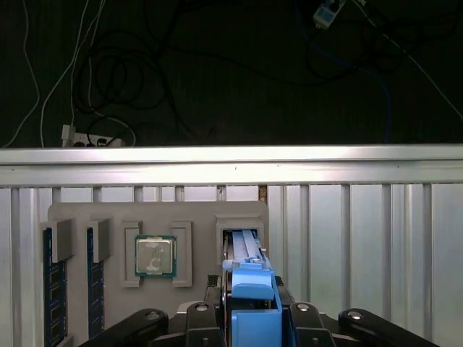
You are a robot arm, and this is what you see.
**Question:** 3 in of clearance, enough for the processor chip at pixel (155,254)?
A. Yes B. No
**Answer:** A

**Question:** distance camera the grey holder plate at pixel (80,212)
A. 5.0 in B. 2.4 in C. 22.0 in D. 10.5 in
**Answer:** D

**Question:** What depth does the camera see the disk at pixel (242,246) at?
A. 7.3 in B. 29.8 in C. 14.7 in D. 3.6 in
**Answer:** A

